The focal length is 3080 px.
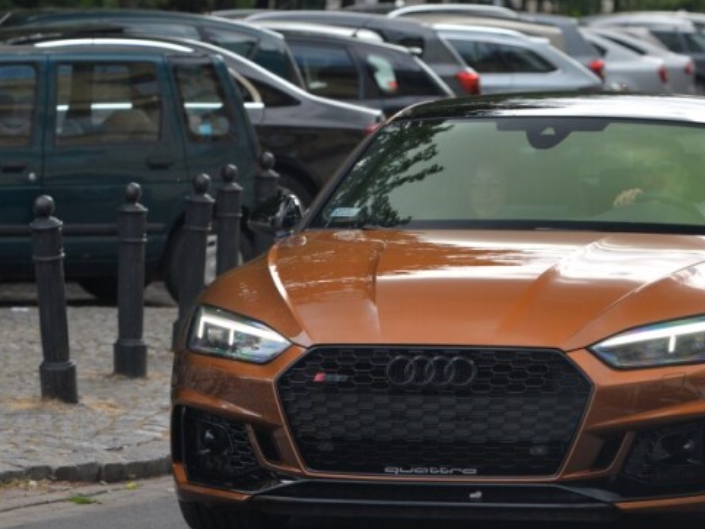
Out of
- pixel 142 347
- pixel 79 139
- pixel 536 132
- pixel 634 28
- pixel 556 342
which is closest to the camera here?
pixel 556 342

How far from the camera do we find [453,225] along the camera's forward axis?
985cm

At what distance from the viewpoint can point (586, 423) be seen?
28.5 feet

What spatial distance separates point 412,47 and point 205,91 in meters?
12.1

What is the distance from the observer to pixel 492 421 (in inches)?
344

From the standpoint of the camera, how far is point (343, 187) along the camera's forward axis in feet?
33.7

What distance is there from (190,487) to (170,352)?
5959mm

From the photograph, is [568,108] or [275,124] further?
[275,124]

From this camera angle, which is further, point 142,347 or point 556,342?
point 142,347

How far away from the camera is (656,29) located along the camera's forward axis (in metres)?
56.7

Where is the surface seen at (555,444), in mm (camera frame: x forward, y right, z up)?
(8731, 576, -512)

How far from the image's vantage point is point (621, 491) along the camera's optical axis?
8780mm

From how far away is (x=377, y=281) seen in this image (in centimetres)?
914

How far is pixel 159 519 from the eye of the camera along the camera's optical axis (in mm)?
9992

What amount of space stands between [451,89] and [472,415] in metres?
19.3

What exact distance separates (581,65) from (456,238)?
93.9 ft

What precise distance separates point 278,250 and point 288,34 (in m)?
15.1

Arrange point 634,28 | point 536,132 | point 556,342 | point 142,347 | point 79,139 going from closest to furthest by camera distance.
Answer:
point 556,342, point 536,132, point 142,347, point 79,139, point 634,28

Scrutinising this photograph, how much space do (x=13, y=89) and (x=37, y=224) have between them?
482cm

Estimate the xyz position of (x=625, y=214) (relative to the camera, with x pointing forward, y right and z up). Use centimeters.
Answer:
(989, 88, 16)

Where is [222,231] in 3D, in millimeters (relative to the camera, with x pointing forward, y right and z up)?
(15011, -631, 160)

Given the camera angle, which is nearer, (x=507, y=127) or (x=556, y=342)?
(x=556, y=342)

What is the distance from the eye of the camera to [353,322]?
8852 mm
